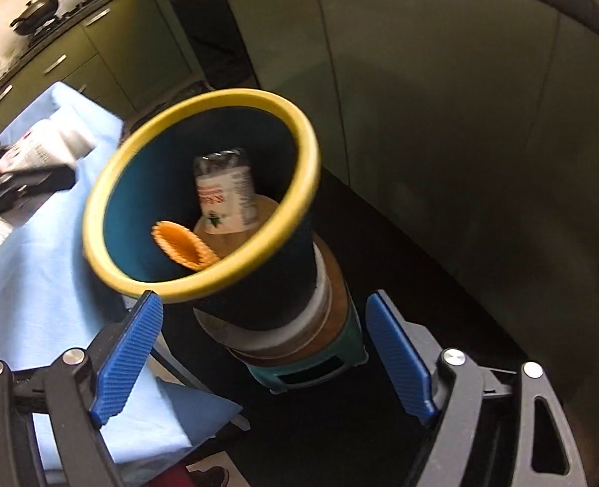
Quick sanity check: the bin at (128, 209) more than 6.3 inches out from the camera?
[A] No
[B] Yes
B
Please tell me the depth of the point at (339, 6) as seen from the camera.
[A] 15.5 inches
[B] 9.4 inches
A
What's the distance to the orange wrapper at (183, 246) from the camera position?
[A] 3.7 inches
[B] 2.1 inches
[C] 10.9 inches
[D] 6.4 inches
C
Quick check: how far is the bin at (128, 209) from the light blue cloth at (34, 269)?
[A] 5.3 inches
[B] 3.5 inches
A
